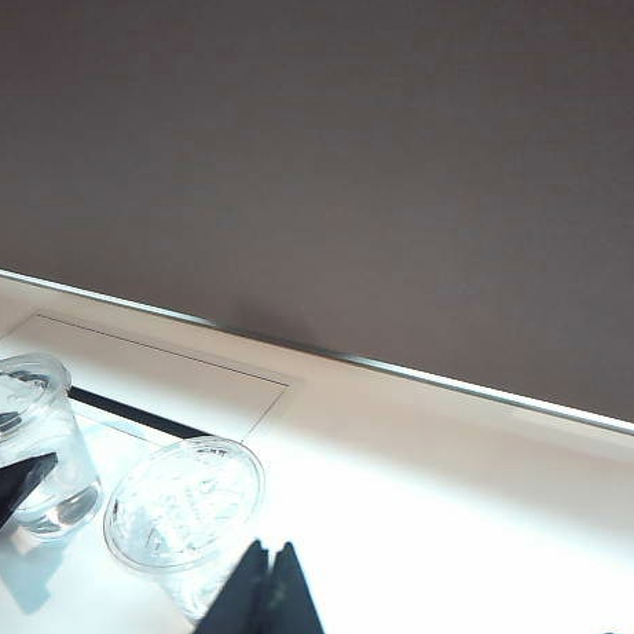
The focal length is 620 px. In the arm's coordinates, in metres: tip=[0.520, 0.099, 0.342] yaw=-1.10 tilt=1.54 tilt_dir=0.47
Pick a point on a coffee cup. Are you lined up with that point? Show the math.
Coffee cup: at (17, 424)
Where the gripper would land if lowered vertically: below the image
Gap right in the image ≈ -0.244 m
Gap up in the image ≈ 0.266 m
Image right, in the arm's axes = (cos(yaw), sin(yaw)) = (cos(-1.10), sin(-1.10)) = (0.454, -0.891)
Image up, in the arm's axes = (-sin(yaw), cos(yaw)) = (0.891, 0.454)
Move = gap right × image right + gap up × image up = -0.244 × (0.454, -0.891) + 0.266 × (0.891, 0.454) = (0.126, 0.338) m
New position = tip + move = (0.520, 0.099) + (0.126, 0.338) = (0.646, 0.437) m
Distance to move = √(0.126² + 0.338²) = 0.361 m
Lined up (within 0.02 m)? 0.361 ≥ 0.02, so no
